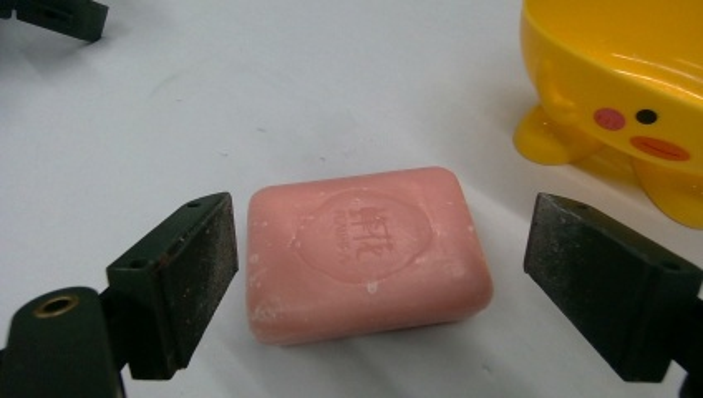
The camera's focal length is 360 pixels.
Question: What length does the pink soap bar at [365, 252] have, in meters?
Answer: Approx. 0.076 meters.

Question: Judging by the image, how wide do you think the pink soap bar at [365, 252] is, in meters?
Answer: Approx. 0.052 meters.

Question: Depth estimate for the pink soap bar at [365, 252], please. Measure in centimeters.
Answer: Approx. 11.4 centimeters.

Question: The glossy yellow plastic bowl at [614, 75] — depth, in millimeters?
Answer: Approx. 112 millimeters.

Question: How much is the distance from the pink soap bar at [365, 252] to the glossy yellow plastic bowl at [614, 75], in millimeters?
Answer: Approx. 96 millimeters.

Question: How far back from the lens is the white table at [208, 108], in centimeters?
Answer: Approx. 19.1 centimeters.

